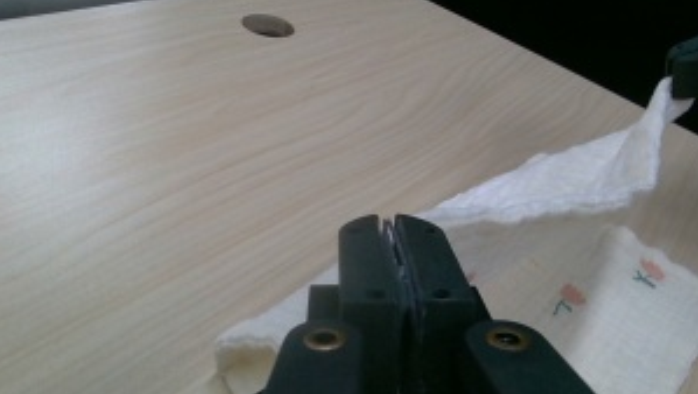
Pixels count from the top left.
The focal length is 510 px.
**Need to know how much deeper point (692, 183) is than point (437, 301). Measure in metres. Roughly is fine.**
about 0.36m

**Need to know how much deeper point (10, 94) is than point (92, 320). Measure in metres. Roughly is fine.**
about 0.11m

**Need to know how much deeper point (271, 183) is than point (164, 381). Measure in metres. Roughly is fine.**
about 0.11m

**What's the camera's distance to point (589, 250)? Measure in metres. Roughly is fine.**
about 0.33m

